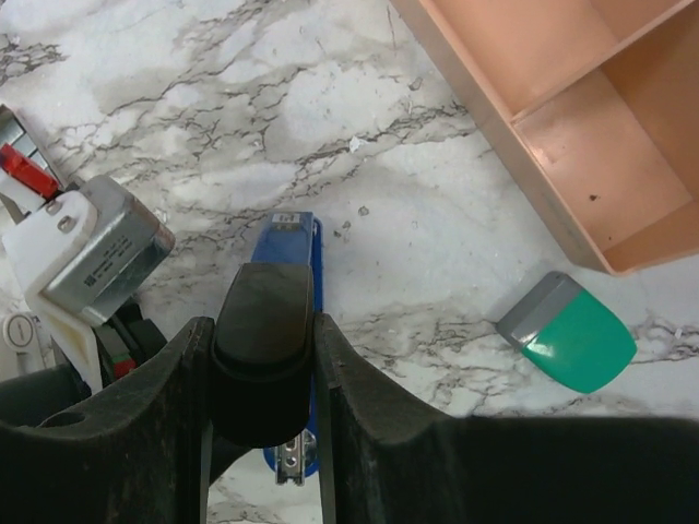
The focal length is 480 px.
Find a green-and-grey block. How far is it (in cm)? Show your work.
Location: (561, 328)
Endpoints: (541, 368), (599, 301)
Span in the image = sqrt((599 - 541)^2 + (368 - 301)^2) = 89 px
True span ≈ 4.2 cm
Depth = focal length * true span / span in the image = 480 * 4.2 / 89 = 22.7 cm
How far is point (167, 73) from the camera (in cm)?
27.9
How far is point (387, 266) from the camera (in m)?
0.26
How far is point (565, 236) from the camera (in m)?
0.23
